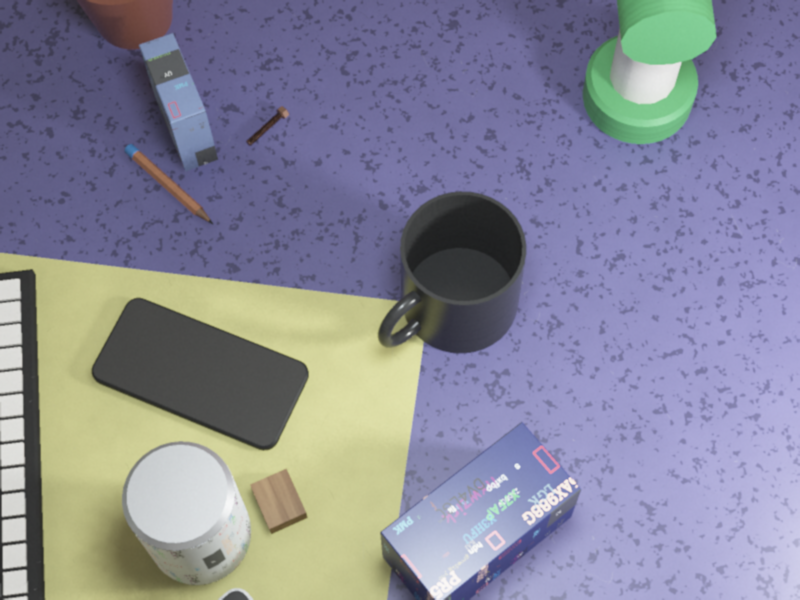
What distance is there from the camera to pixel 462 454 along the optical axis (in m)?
1.058

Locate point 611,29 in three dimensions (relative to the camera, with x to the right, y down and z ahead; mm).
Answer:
(179, -228, 1207)

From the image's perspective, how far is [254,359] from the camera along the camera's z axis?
1.081 meters

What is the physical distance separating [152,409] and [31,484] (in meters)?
0.103

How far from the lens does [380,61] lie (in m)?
1.197

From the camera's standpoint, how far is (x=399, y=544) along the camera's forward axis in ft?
3.138

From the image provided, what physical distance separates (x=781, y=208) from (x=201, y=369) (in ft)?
1.554

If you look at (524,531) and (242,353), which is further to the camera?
(242,353)

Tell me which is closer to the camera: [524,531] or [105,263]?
[524,531]

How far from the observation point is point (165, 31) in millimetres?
1207

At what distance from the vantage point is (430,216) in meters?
1.056

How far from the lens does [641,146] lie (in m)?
1.161

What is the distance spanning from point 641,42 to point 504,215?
160 mm

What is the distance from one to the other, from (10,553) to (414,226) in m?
0.371

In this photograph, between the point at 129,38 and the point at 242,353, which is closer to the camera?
the point at 242,353

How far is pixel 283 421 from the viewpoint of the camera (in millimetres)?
1061

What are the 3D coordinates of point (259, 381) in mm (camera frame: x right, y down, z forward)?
(-106, 61, 1074)
